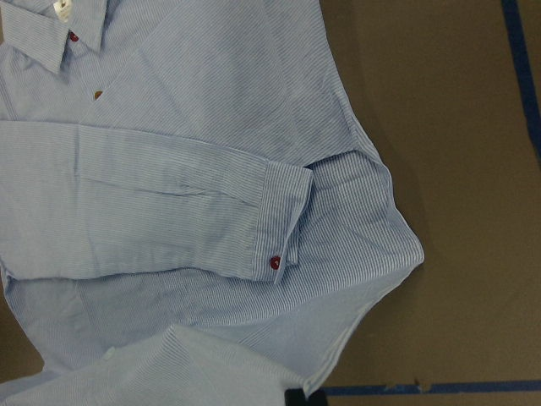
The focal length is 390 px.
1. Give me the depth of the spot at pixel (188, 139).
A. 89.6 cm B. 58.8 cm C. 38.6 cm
C. 38.6 cm
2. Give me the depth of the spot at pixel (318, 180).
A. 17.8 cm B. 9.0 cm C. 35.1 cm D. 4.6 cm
C. 35.1 cm
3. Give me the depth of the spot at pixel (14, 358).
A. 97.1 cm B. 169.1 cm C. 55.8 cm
C. 55.8 cm
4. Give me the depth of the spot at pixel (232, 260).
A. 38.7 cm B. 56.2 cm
A. 38.7 cm
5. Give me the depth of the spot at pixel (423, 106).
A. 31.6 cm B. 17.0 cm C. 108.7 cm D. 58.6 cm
A. 31.6 cm
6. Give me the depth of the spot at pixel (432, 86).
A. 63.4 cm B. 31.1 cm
B. 31.1 cm
